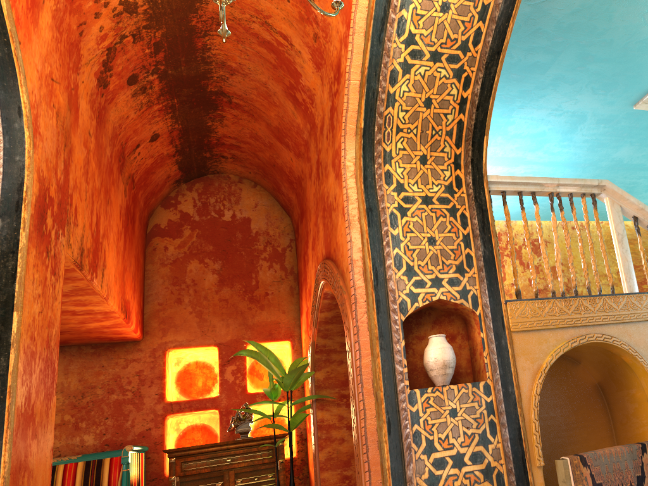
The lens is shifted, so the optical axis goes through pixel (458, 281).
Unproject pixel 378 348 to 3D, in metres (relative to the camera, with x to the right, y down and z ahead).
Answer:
(-0.53, 0.48, 3.88)

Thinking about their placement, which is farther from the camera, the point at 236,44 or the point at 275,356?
the point at 275,356

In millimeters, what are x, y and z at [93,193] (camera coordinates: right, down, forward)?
(-3273, -799, 4880)

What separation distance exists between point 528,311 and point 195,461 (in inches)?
186

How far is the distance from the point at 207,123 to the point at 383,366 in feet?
16.0

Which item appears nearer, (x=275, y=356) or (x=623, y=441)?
(x=623, y=441)

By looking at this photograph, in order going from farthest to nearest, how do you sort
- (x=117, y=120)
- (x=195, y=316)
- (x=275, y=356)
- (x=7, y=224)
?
(x=195, y=316) → (x=275, y=356) → (x=117, y=120) → (x=7, y=224)

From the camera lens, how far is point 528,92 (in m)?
5.90

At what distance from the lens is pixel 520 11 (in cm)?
469

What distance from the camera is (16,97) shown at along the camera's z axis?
335 centimetres

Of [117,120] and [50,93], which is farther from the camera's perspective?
[117,120]

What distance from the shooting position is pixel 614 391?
5.16 m

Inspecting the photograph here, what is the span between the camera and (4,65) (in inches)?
129

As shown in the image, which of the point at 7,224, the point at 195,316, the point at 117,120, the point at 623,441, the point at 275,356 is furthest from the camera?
the point at 195,316

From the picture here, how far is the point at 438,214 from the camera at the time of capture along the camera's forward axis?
436 centimetres

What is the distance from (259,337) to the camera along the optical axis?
780 centimetres

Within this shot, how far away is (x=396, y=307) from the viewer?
13.2 ft

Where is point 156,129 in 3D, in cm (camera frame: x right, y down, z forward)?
(-357, -181, 642)

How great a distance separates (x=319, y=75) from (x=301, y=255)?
3043mm

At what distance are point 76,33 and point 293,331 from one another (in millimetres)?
4644

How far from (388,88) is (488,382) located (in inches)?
94.0

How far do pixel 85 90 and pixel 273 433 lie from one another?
5378mm

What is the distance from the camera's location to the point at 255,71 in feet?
19.6
